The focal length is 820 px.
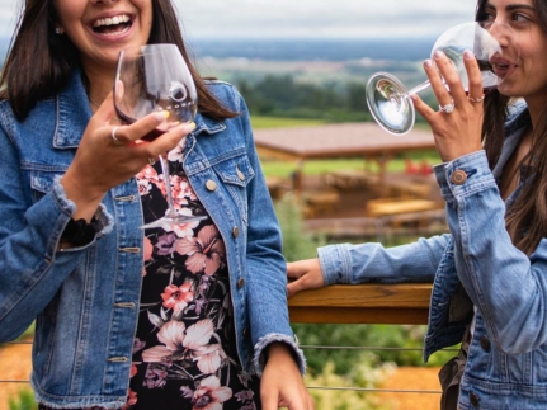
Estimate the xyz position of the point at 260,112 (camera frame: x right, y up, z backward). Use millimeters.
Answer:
(-532, 3944, -34909)

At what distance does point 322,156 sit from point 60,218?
2466 centimetres

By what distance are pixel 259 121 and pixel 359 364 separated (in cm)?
2684

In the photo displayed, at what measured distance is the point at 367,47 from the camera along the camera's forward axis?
47.9 metres

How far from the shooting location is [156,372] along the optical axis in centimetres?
161

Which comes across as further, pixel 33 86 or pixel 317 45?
pixel 317 45

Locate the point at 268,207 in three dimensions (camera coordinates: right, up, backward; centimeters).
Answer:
(-1, -1, -180)

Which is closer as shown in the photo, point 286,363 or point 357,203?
point 286,363

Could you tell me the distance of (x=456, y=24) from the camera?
1.53m

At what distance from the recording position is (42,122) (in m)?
1.61

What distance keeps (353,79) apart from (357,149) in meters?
17.6

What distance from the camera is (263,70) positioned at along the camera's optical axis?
41069 mm

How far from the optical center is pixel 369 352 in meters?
8.15

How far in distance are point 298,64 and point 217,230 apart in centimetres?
4193

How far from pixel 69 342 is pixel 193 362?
0.24 m

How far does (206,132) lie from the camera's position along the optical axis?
1.71 m

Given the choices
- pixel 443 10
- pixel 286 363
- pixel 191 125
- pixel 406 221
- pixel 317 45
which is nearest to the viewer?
pixel 191 125

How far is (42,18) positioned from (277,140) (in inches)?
1018

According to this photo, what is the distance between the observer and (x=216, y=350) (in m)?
1.64

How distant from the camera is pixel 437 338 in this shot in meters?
1.79

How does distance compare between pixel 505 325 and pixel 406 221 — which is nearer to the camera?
pixel 505 325

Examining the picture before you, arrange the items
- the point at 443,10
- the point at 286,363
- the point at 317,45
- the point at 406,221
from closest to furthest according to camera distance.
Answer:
the point at 286,363 < the point at 406,221 < the point at 443,10 < the point at 317,45

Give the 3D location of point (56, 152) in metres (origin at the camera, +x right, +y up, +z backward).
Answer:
(-0.41, 0.10, -1.59)
